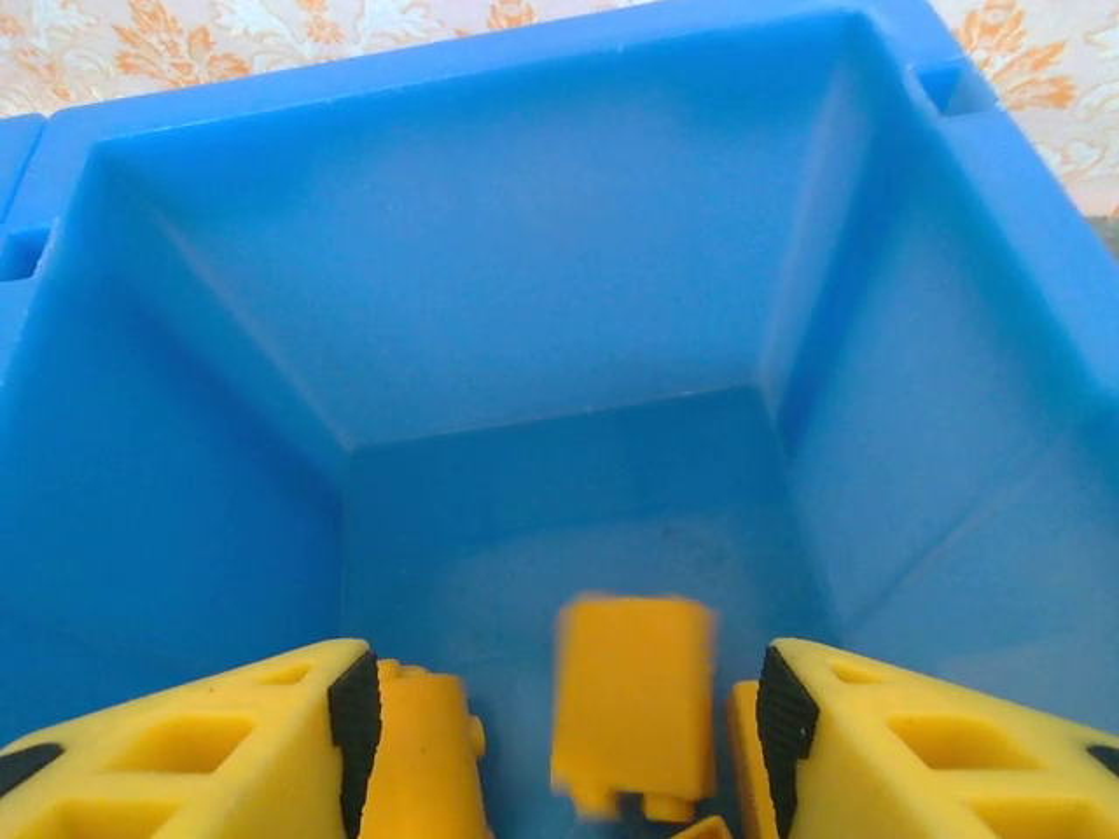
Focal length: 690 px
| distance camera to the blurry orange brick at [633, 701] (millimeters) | 142 |
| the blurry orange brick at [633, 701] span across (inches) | 1.3 |
